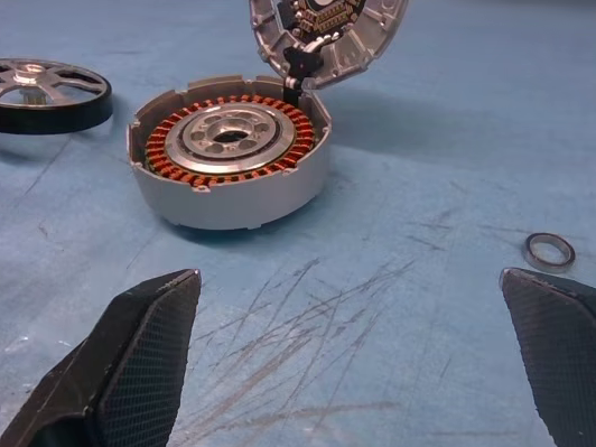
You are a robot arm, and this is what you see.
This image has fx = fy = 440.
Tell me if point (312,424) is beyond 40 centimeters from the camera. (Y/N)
N.
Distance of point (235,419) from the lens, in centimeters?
Approximately 14.5 centimeters.
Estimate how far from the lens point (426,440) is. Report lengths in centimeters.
Approximately 13.8 centimeters.
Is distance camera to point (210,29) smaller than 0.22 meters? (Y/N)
N.
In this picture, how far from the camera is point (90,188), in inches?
Approximately 9.2 inches.
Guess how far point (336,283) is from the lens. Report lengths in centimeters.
Approximately 18.3 centimeters.
